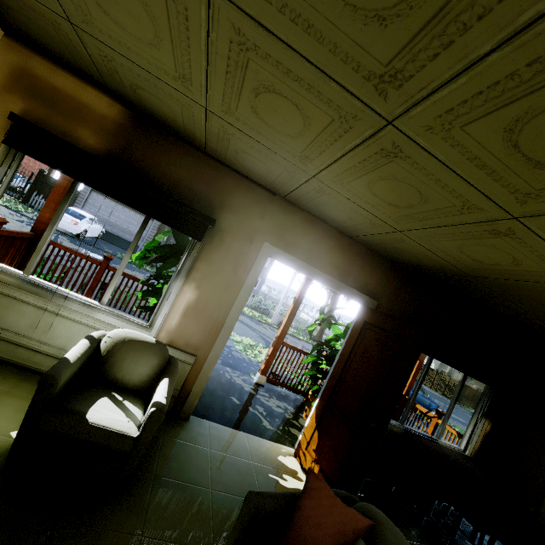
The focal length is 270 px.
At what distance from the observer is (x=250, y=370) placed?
7.39 m

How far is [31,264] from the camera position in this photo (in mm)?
2697

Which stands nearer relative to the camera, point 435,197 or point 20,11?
point 435,197

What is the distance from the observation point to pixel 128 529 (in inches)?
68.4

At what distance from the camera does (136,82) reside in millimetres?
2223

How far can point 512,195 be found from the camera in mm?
1479

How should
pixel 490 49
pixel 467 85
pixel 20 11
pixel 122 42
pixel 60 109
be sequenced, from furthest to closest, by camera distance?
pixel 60 109, pixel 20 11, pixel 122 42, pixel 467 85, pixel 490 49

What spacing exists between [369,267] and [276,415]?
2.72 meters

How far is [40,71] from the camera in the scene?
2.58 m

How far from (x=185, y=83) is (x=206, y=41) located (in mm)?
552

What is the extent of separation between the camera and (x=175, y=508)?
2.02 meters

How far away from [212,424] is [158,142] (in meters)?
3.25

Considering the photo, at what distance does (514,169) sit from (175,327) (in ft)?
9.97

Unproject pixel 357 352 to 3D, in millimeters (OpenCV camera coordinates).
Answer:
(1048, 995, 3369)

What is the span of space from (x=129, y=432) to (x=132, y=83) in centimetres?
271

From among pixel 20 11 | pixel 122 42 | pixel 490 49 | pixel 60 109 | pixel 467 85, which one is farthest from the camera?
pixel 60 109

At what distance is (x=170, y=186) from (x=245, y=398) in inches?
133

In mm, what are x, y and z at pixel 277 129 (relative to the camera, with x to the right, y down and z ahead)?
(33, -1012, 1933)

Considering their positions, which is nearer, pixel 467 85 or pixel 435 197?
pixel 467 85

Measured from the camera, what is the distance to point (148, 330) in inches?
117

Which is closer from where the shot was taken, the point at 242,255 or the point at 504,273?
the point at 504,273

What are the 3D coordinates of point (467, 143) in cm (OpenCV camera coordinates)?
(93, -61, 129)

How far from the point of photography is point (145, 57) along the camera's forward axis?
184 centimetres
